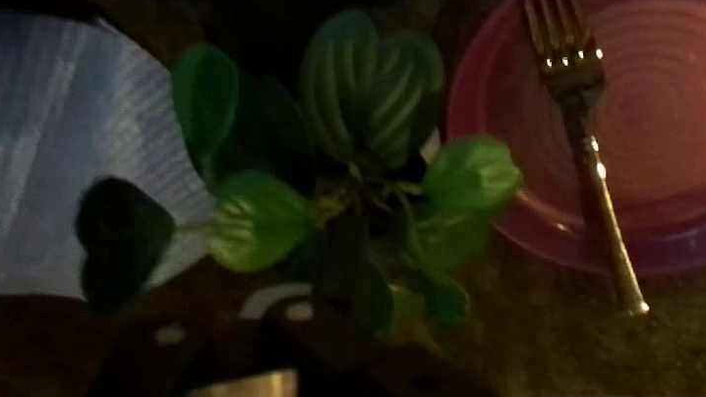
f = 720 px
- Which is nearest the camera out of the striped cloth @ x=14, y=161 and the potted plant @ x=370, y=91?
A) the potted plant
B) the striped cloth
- A
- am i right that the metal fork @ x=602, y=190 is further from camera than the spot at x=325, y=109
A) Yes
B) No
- A
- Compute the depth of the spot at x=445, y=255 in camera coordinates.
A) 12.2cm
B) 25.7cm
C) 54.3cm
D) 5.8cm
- B
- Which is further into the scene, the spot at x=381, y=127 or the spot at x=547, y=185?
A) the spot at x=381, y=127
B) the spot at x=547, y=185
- B
